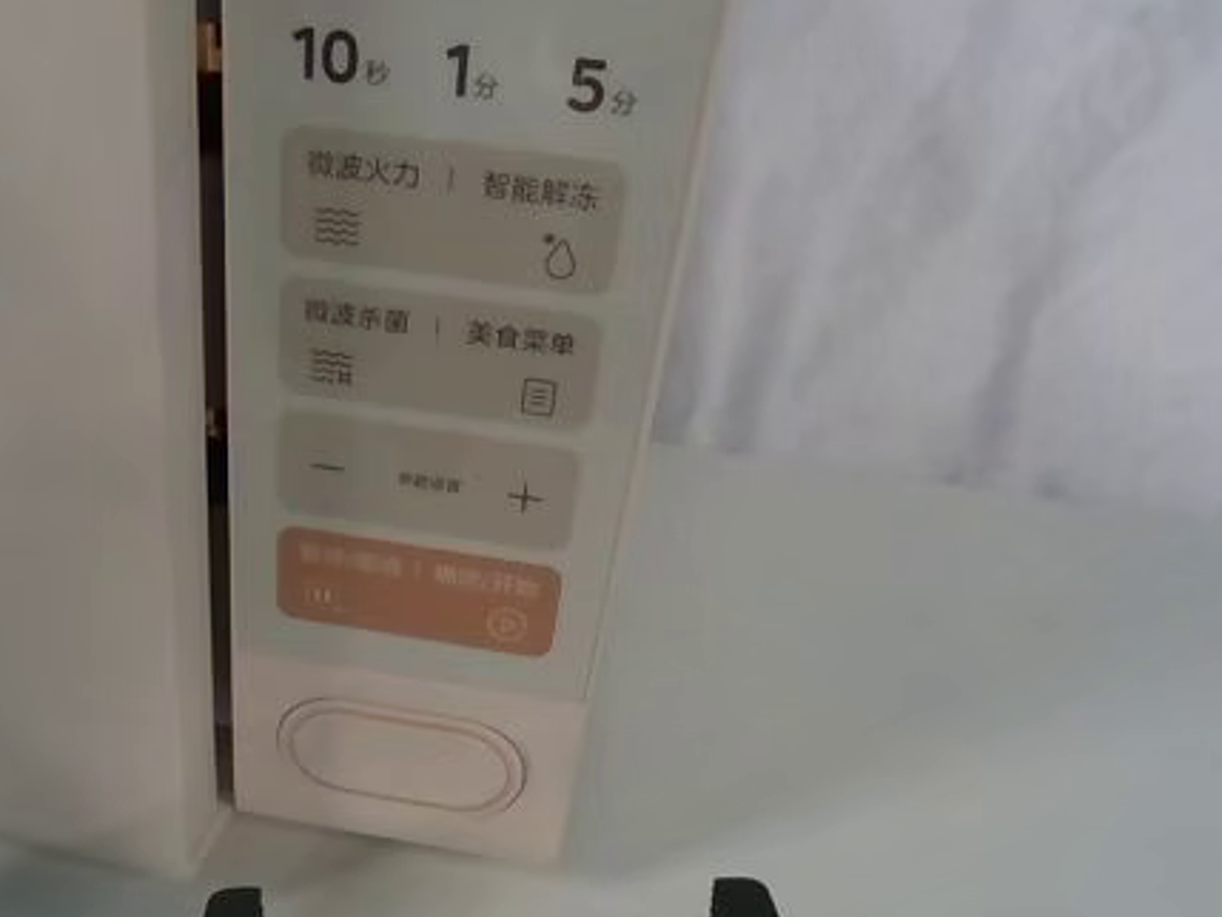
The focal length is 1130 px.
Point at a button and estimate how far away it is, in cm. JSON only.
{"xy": [400, 756], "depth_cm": 26.1}
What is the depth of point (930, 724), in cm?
35.7
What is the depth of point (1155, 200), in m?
0.494
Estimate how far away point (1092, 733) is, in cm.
36.0
